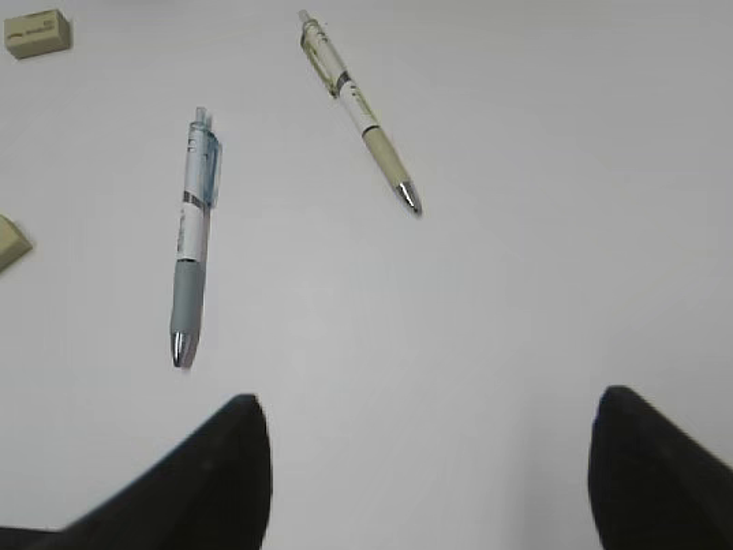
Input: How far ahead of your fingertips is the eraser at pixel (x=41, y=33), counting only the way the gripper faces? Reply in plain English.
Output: 32.2cm or so.
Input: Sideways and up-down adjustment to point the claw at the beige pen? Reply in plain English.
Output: I'd say 5.9cm left and 4.9cm up.
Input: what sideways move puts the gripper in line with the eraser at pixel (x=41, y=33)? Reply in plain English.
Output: Looks like 21.8cm left.
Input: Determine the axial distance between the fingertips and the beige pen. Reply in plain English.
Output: 31.1cm ahead.
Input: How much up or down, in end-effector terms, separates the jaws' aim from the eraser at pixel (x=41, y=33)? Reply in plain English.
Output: That's 5.4cm up, gripper frame.
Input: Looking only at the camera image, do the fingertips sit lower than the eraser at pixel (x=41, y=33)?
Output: Yes.
